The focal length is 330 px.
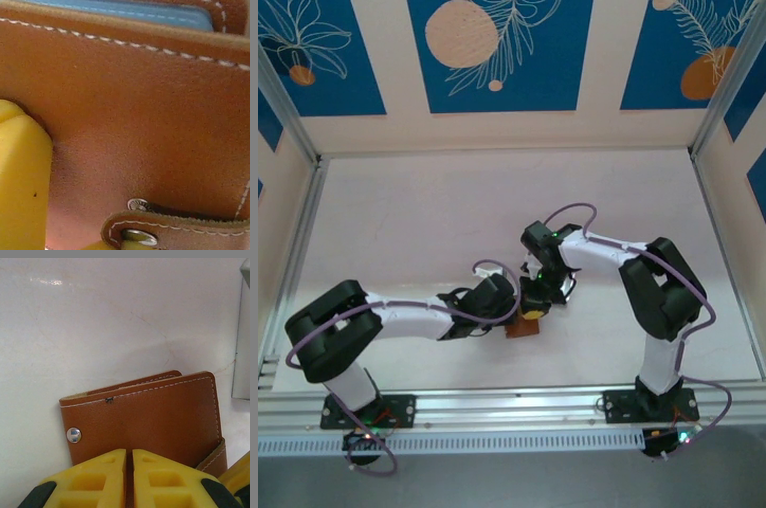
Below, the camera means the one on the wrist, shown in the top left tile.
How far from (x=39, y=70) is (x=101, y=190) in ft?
0.12

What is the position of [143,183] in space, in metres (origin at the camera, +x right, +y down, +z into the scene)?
(0.004, 0.014, 0.079)

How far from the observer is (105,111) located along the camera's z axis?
2.75 inches

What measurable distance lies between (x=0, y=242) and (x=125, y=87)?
40 millimetres

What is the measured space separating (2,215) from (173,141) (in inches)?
1.50

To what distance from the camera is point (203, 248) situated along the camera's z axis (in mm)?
77

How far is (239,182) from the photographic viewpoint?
0.07 meters

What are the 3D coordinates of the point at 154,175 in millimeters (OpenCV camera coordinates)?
(7, 12, 75)

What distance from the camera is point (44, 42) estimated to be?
6.6 cm

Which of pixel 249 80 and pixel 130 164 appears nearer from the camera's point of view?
pixel 249 80

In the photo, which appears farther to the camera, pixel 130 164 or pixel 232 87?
pixel 130 164

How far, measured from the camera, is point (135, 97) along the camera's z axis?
0.06m

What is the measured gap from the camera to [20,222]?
0.233 feet

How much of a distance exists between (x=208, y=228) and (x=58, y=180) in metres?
0.05

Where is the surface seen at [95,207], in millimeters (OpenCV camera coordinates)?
(-9, 25, 97)

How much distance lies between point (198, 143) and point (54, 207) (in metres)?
0.07

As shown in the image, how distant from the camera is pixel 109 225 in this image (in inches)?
3.20

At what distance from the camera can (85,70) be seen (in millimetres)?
65

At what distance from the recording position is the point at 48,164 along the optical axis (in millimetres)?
85
